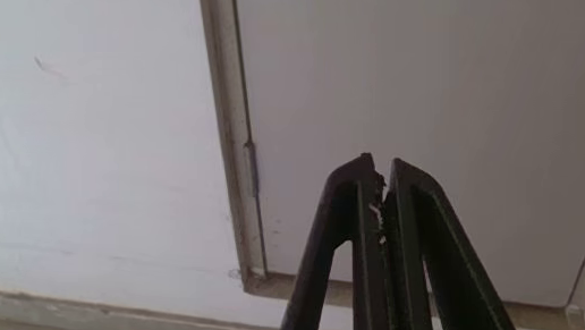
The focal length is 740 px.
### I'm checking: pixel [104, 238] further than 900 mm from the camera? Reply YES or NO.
YES

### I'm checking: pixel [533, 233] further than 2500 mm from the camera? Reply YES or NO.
NO

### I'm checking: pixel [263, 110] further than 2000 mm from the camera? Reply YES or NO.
NO

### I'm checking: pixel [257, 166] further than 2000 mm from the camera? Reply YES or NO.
NO

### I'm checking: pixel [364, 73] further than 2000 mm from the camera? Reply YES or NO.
NO

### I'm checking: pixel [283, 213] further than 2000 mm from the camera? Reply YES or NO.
NO

